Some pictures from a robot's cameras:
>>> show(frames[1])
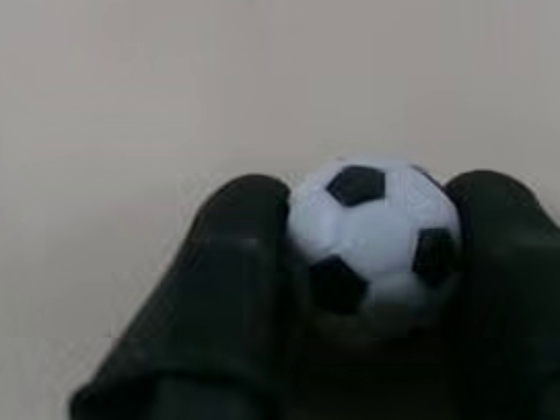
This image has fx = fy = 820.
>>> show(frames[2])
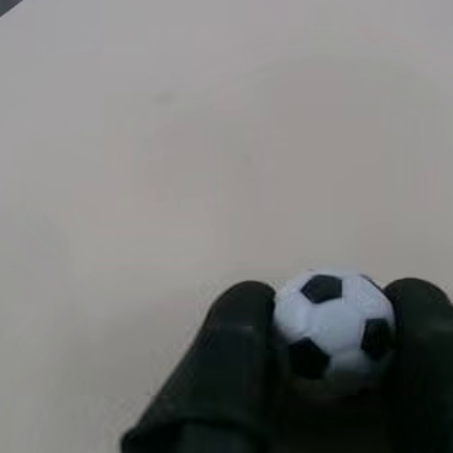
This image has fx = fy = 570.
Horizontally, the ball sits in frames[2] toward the right.
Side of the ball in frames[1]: right.
